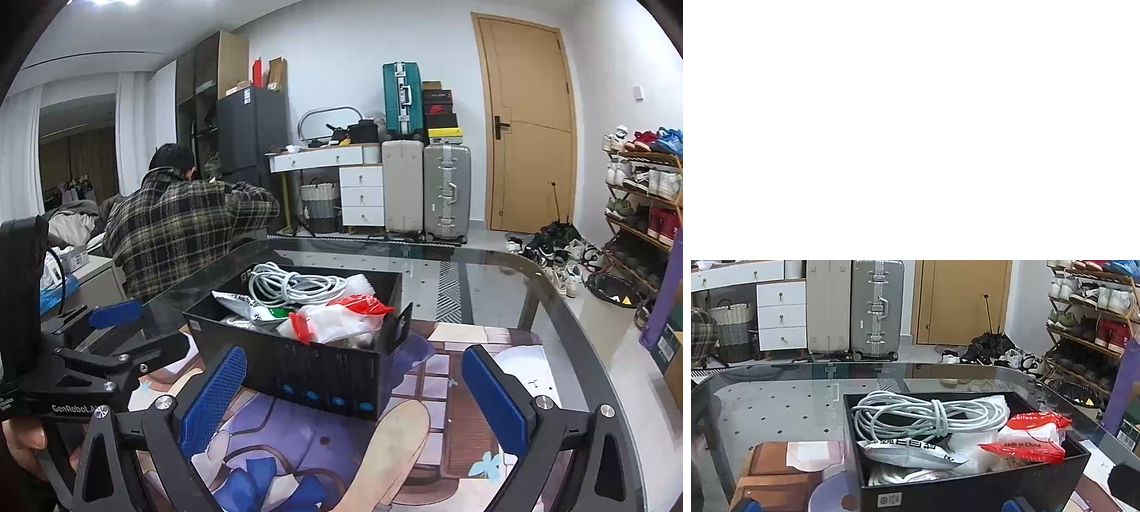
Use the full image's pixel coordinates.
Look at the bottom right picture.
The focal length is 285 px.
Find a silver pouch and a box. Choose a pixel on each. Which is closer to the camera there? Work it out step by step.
Silver pouch: at (912, 451), depth ≈ 19.2 cm
Box: at (959, 502), depth ≈ 16.1 cm
Depths: 16.1 < 19.2
Answer: box
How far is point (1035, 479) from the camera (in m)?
0.170
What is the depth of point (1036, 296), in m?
2.024
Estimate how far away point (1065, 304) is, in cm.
158.0
